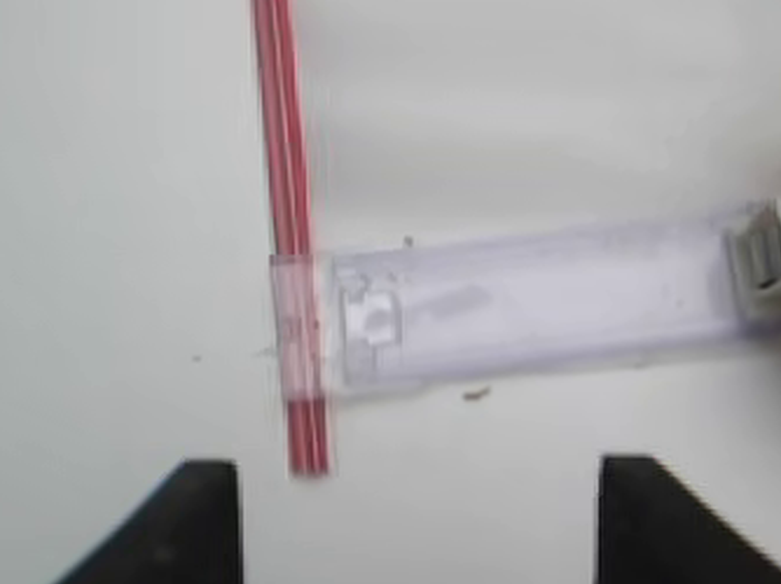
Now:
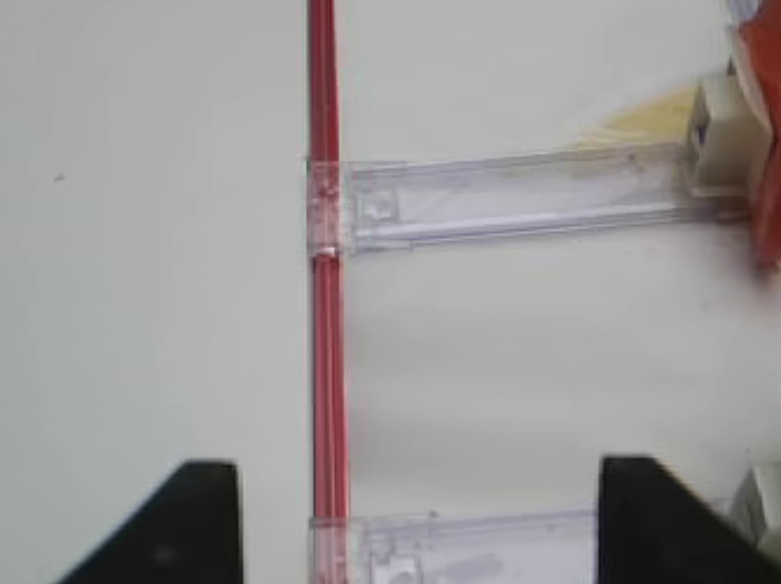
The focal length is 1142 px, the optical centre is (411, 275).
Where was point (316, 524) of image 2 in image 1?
[279, 261]
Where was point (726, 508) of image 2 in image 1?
[735, 226]
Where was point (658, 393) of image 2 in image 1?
[663, 87]
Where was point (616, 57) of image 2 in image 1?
out of view
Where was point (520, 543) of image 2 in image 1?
[506, 269]
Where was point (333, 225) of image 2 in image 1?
out of view
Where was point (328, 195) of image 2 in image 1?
out of view
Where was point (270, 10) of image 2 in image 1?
out of view
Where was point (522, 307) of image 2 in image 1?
out of view
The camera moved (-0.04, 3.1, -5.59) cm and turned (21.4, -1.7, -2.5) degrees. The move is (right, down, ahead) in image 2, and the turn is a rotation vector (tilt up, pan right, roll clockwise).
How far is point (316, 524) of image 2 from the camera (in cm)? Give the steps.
Match in image 1: (279, 261)
Lens distortion: small
With the camera's turn undone = (279, 261) rotated by (-21.4, 1.7, 2.5) degrees = (297, 700)
Shift in y = 700 - 524 = 176 px
Pixels from centre = 700 - 275 = 425 px
Depth = (focal length * move down - pixels from centre * move ahead) / shift = (1142 * 3.1 - 425 * (-5.59)) / 176 = (3540.2 - (-2375.75)) / 176 = 5915.95 / 176 = 33.6 cm
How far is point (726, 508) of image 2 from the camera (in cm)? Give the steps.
Match in image 1: (735, 226)
Lens distortion: small
With the camera's turn undone = (735, 226) rotated by (-21.4, 1.7, 2.5) degrees = (785, 685)
Shift in y = 685 - 508 = 177 px
Pixels from centre = 685 - 275 = 410 px
Depth = (focal length * move down - pixels from centre * move ahead) / shift = (1142 * 3.1 - 410 * (-5.59)) / 177 = (3540.2 - (-2291.9)) / 177 = 5832.1 / 177 = 32.9 cm
